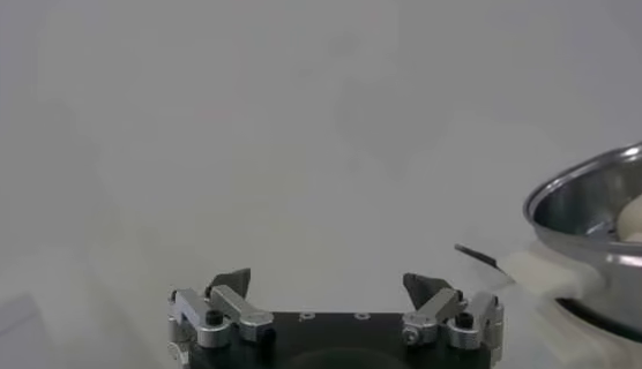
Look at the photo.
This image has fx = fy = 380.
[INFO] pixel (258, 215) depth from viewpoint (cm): 68
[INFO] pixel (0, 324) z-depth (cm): 55
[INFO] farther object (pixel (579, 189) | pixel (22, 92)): pixel (22, 92)
